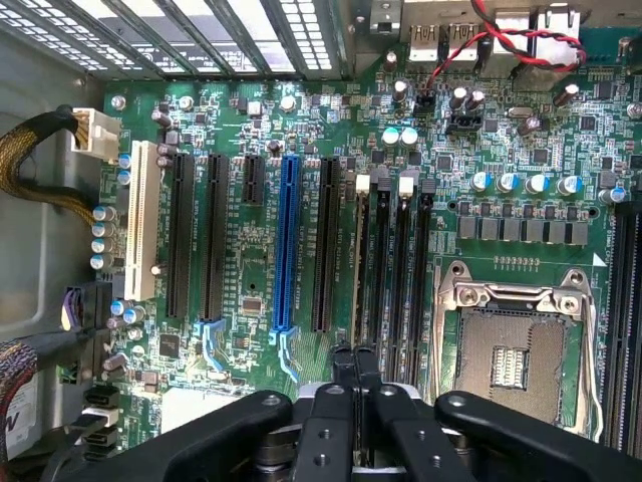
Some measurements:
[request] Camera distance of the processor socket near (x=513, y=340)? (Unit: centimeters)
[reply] Roughly 19.5 centimeters from the viewpoint.
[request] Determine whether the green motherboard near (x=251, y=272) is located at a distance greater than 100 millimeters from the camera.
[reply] Yes
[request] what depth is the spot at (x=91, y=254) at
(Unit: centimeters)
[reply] Looks like 23.3 centimeters.
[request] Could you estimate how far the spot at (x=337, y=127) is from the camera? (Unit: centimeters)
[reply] 21.0 centimeters from the camera.
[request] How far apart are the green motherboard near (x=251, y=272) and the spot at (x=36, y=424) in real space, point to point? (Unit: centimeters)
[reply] Around 14.1 centimeters.
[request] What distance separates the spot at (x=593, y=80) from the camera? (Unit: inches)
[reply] About 7.5 inches.
